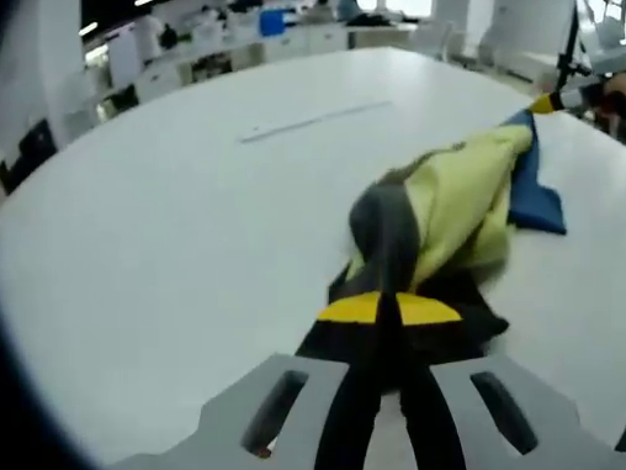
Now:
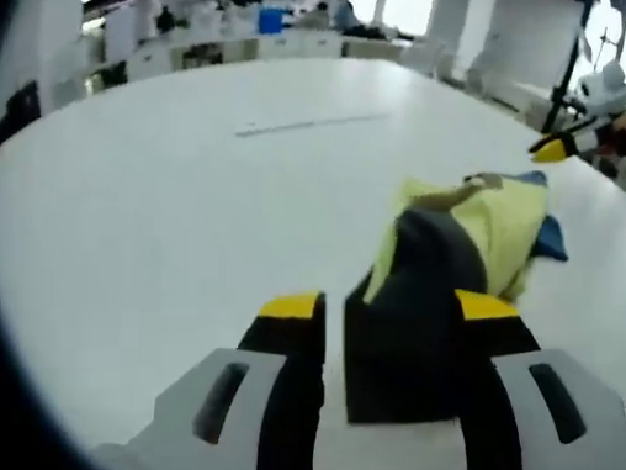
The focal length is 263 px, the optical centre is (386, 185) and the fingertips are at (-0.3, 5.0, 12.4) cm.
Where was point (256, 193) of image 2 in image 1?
[262, 193]
